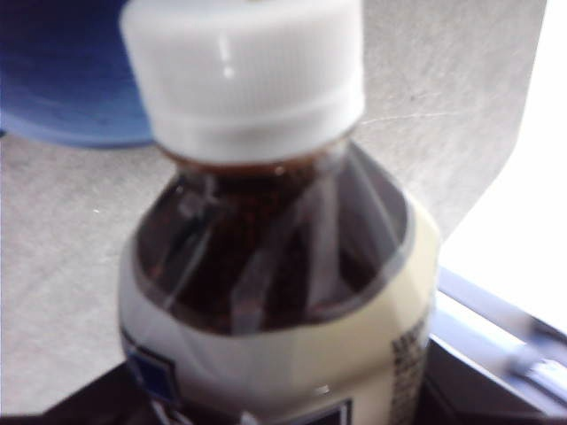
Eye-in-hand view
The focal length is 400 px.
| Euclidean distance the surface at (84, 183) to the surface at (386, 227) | 16.4 cm |
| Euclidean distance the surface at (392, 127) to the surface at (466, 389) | 33.4 cm |
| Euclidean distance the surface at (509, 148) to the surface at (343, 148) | 75.0 cm |
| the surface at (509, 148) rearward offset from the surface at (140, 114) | 59.6 cm |
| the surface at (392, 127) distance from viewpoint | 38.1 cm |
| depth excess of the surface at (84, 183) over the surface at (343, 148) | 12.5 cm |
